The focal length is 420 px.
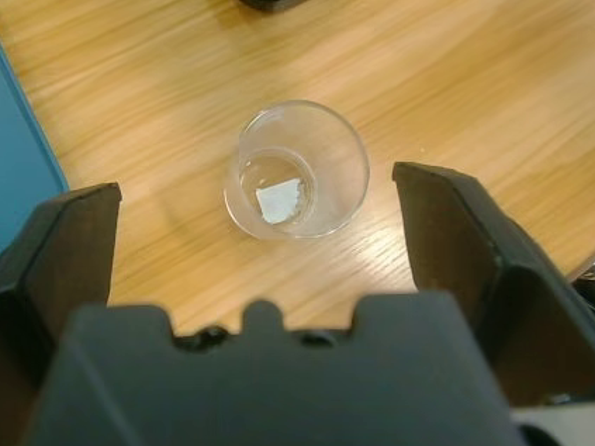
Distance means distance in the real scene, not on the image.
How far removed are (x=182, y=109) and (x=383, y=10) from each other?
17.5 centimetres

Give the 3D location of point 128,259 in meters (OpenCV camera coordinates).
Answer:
(-0.110, 0.024, 0.261)

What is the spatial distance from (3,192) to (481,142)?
13.51 inches

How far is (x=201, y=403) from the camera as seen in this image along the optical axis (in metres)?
0.046

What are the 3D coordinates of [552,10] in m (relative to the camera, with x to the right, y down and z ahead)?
(0.213, -0.179, 0.373)

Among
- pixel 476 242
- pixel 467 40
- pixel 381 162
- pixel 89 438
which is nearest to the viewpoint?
pixel 89 438

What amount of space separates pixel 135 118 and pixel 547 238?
32.3 centimetres

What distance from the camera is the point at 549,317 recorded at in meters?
0.076

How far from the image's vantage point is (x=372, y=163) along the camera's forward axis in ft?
1.035

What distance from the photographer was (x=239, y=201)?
28.4 cm

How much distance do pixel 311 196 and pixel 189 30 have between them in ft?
0.476

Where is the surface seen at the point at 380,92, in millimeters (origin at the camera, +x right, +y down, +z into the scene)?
(62, -98, 322)

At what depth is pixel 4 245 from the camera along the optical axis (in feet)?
0.787

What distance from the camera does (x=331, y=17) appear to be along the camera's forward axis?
1.036 feet

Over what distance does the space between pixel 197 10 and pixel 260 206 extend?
0.479ft

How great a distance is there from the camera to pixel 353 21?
1.052 ft

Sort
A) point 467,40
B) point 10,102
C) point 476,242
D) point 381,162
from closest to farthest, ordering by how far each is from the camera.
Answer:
point 476,242 → point 10,102 → point 381,162 → point 467,40

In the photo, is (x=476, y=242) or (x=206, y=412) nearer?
(x=206, y=412)

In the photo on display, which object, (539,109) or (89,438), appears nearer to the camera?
(89,438)

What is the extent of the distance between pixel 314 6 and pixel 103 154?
0.189m

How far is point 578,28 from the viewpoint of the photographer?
0.379 metres

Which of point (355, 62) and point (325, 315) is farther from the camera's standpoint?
point (355, 62)

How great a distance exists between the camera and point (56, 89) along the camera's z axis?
0.256 m
